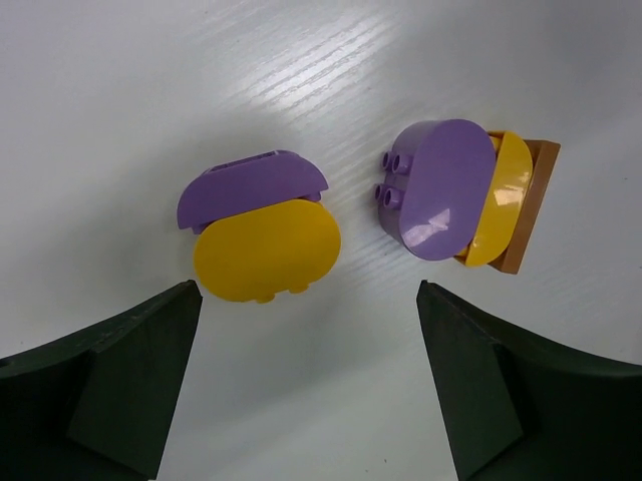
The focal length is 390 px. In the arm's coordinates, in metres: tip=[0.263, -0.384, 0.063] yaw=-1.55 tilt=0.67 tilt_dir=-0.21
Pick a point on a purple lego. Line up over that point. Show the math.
Purple lego: at (437, 165)
Spot straight below the gripper: (299, 272)
Offset right in the picture ≈ 0.060 m
Offset up in the picture ≈ 0.045 m
Picture right, in the arm's axes = (cos(yaw), sin(yaw)) = (cos(-1.55), sin(-1.55)) = (0.021, -1.000)
Picture up, in the arm's axes = (-sin(yaw), cos(yaw)) = (1.000, 0.021)
Move = offset right * picture right + offset up * picture up = 0.060 * (0.021, -1.000) + 0.045 * (1.000, 0.021) = (0.046, -0.059) m
Goal = tip + move = (0.263, -0.384) + (0.046, -0.059) = (0.309, -0.443) m
Distance to move = sqrt(0.046^2 + (-0.059)^2) = 0.075 m
Lined up before the move (within 0.02 m)? 0.075 >= 0.02, so no
